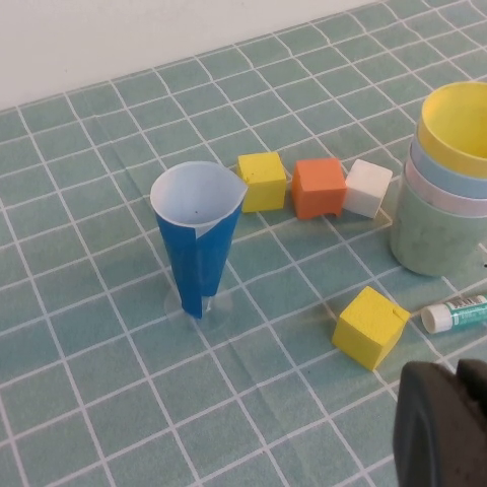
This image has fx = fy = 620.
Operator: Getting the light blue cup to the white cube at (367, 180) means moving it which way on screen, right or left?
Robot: Left
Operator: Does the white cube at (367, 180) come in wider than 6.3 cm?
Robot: No
